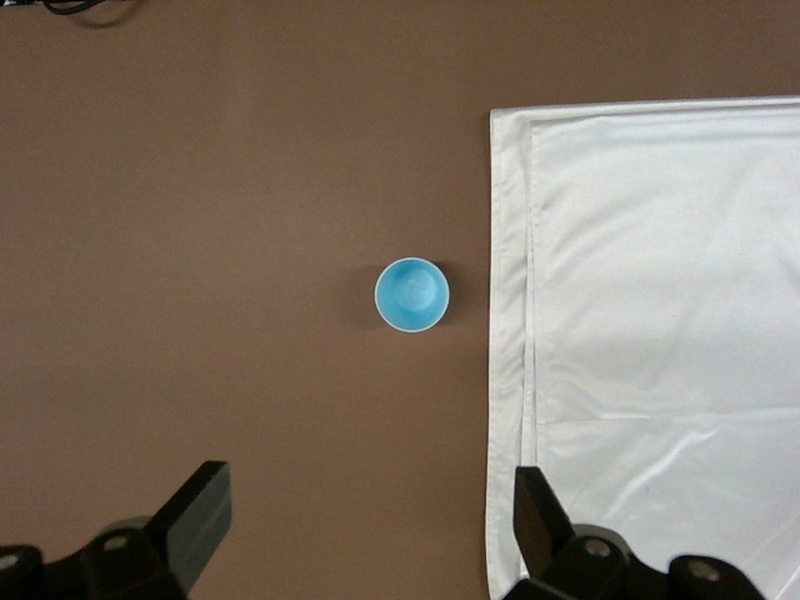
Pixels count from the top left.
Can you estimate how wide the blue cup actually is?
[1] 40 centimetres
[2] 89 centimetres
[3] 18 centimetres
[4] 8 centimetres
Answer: 4
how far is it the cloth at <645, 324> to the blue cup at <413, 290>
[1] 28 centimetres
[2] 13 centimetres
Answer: 1
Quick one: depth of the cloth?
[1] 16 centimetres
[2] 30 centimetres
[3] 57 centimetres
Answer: 3
